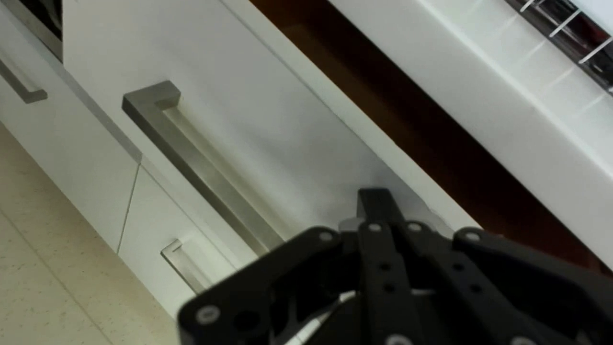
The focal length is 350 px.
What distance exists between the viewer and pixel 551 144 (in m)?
0.204

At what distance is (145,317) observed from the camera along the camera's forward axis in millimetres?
846

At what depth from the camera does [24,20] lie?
564 millimetres

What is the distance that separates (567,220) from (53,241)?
100.5cm

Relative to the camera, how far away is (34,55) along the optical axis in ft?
1.974

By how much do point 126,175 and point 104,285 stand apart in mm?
391

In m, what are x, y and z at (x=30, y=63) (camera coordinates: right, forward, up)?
(-0.490, 0.621, 0.196)

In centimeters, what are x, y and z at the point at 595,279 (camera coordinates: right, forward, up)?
(8.0, 9.8, -2.9)

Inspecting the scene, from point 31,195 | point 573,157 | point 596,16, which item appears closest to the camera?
point 573,157

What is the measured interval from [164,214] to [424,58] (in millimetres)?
515

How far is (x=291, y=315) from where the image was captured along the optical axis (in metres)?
0.107

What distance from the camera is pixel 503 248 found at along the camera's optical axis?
113 millimetres

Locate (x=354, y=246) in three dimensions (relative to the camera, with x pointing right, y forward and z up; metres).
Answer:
(0.016, 0.124, -0.026)

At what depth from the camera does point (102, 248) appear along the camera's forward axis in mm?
886

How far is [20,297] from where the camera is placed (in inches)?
30.02

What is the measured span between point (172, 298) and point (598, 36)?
2.715 feet

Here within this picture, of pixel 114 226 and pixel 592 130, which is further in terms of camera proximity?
pixel 114 226

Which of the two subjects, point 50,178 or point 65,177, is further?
point 50,178

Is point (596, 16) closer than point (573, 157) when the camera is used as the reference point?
No

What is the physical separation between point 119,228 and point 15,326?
28.9 cm

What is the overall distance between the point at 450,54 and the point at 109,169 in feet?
2.054

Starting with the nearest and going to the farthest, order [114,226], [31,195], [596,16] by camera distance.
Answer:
[596,16] < [114,226] < [31,195]

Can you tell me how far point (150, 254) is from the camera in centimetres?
72.1
